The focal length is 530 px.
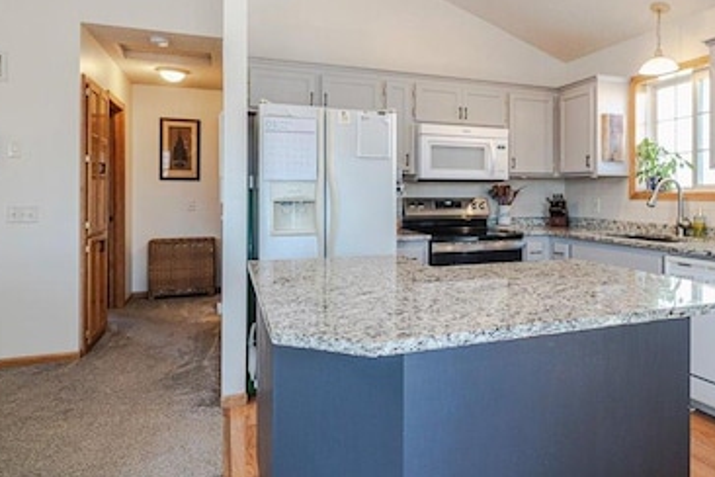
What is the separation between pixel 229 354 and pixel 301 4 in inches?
104

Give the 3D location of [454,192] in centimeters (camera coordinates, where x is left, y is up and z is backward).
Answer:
(-86, 41, -451)

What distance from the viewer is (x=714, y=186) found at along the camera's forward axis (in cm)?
321

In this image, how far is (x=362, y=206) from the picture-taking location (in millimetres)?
3432

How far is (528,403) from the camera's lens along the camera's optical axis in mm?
1493

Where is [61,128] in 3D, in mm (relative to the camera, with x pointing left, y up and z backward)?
(2066, 824, -4120)

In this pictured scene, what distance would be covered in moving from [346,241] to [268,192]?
0.57 metres

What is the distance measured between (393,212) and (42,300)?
8.54 feet

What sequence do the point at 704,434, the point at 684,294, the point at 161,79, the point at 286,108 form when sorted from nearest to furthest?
the point at 684,294 → the point at 704,434 → the point at 286,108 → the point at 161,79

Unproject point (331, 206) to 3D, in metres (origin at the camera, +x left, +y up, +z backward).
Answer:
(0.13, 0.22, -3.35)

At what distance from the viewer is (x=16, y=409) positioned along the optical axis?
3421mm

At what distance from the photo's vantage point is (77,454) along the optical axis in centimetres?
284

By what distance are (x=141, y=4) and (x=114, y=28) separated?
0.88 feet

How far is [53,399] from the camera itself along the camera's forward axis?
356 centimetres

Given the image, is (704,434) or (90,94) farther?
(90,94)

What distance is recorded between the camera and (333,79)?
3959mm

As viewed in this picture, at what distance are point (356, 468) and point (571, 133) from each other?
3.54m

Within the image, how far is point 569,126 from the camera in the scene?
4183 mm

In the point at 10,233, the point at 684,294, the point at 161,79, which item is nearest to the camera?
the point at 684,294

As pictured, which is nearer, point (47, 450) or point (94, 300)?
point (47, 450)

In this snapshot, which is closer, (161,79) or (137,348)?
(137,348)

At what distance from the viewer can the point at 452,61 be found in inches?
177

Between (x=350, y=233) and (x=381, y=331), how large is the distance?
2232 millimetres
